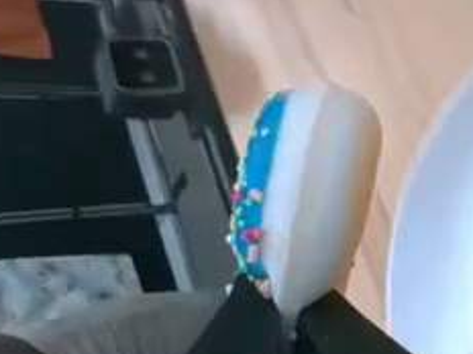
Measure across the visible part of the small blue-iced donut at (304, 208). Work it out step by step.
Real size ≈ 2.0 cm
Edge pixels: (235, 189), (363, 223)
Apparent size = sqrt((363 - 235)^2 + (223 - 189)^2) = 132 px
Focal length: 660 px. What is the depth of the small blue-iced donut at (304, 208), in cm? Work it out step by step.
Depth = focal length * real size / apparent size = 660 * 2.0 / 132 = 10.0 cm
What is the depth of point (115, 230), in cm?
212.5
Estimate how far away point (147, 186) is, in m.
2.258
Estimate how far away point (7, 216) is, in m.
1.964
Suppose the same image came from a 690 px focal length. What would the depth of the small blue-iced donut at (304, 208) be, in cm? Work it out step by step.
Depth = focal length * real size / apparent size = 690 * 2.0 / 132 = 10.5 cm
